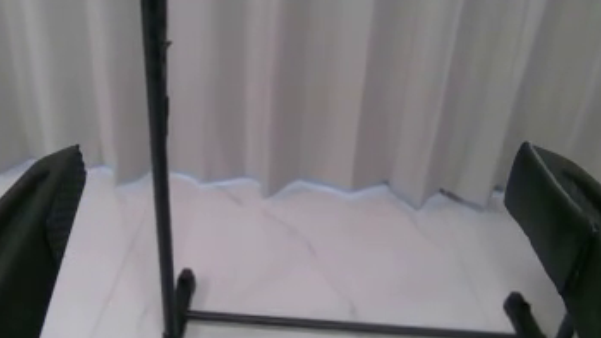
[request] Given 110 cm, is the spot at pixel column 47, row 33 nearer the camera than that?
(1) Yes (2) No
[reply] 2
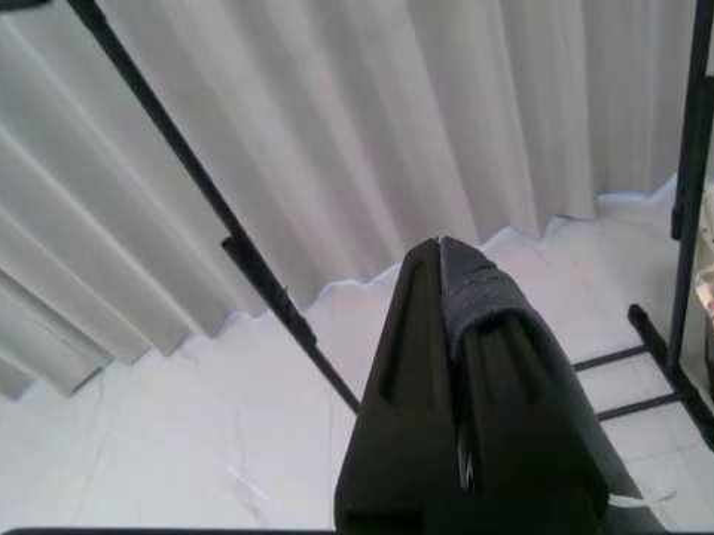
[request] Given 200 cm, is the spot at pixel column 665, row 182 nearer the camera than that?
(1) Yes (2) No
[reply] 1
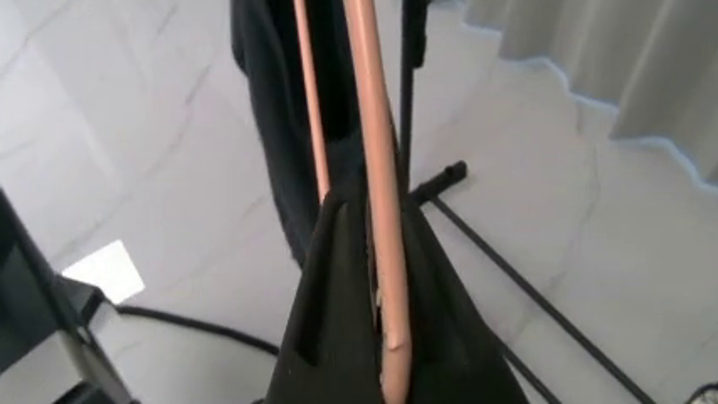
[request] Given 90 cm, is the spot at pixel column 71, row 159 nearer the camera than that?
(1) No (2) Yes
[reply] 1
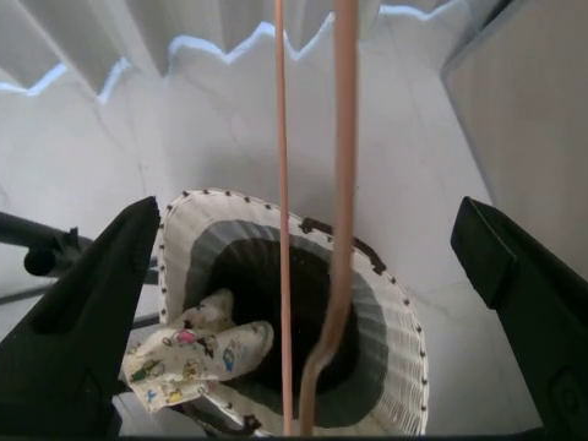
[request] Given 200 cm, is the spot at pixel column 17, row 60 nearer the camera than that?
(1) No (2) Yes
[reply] 2
